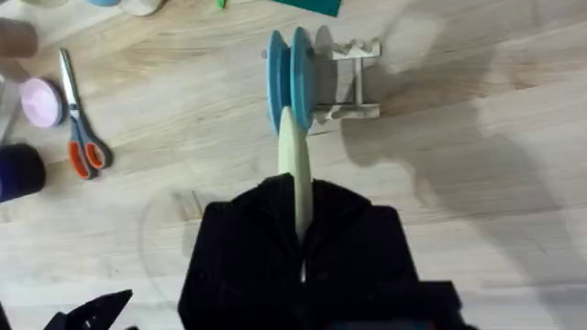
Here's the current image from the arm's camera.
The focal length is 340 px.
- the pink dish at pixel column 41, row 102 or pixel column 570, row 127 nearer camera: pixel column 570, row 127
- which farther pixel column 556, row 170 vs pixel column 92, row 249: pixel column 92, row 249
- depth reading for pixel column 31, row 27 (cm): 53.7
